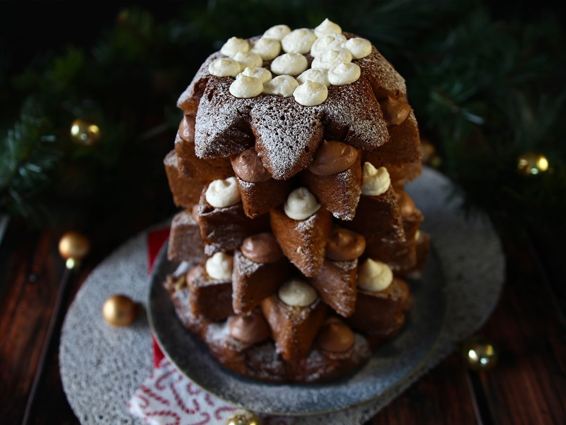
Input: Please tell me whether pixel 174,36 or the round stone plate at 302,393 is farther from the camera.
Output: pixel 174,36
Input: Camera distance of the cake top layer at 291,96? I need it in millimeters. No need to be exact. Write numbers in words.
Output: five hundred sixty-eight millimetres
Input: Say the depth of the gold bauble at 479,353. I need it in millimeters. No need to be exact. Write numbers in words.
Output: seven hundred twelve millimetres
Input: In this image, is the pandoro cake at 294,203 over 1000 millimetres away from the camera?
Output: no
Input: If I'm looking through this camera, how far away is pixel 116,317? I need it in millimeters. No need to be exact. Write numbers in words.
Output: seven hundred forty-six millimetres
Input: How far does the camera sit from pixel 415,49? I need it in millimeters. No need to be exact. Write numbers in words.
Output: eight hundred seventy-seven millimetres
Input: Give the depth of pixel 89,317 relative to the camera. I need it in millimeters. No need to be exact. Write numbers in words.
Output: seven hundred seventy-two millimetres
